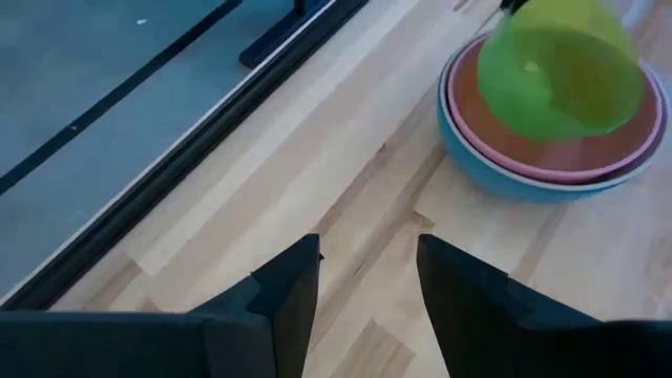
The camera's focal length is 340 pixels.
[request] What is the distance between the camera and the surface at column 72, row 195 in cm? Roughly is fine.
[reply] 120
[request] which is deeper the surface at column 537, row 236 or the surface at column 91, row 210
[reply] surface at column 91, row 210
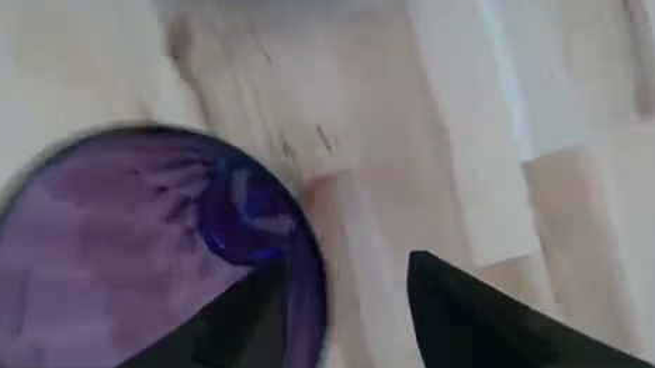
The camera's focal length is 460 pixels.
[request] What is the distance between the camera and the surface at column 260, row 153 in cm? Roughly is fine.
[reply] 26
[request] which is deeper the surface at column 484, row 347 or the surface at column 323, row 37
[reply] surface at column 323, row 37
